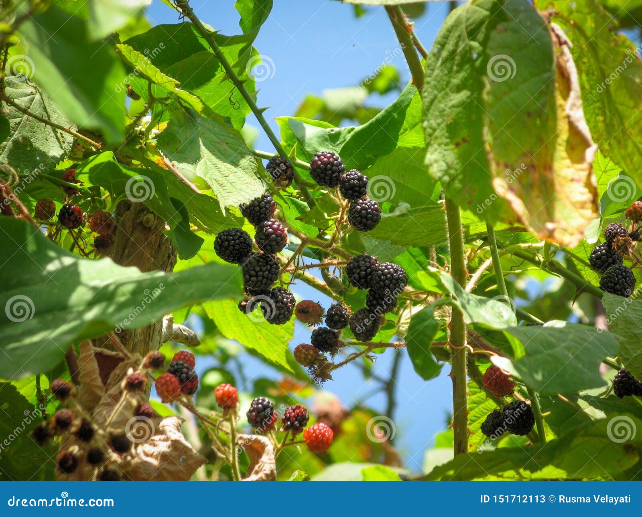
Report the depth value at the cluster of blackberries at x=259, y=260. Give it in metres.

0.520 m

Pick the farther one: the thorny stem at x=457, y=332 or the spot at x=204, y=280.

the thorny stem at x=457, y=332

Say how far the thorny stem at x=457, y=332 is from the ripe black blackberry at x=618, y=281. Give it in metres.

0.132 m

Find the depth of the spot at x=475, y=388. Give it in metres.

0.614 m

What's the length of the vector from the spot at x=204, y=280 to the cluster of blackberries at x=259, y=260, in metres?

0.119 m

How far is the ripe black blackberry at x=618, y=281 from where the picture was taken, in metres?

0.573 m

